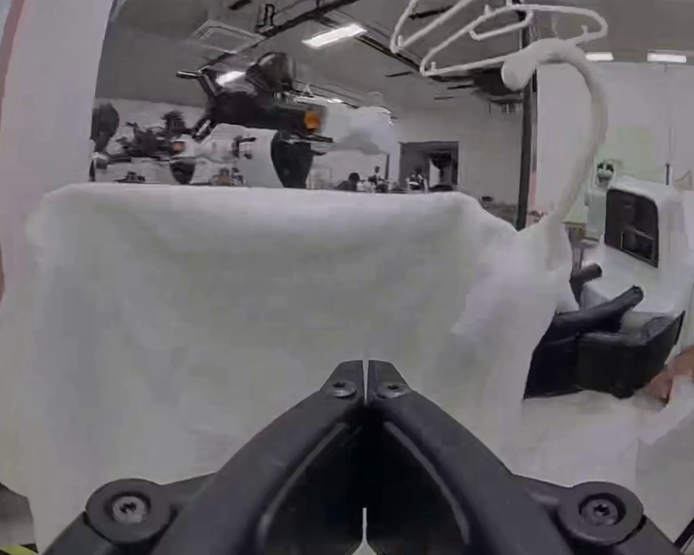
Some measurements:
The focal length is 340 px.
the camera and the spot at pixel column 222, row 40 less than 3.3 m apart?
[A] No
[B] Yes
[A] No
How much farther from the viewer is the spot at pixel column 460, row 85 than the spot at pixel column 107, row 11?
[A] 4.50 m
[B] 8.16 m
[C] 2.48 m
[A] 4.50 m
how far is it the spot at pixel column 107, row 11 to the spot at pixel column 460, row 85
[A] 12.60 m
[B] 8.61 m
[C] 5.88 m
[C] 5.88 m
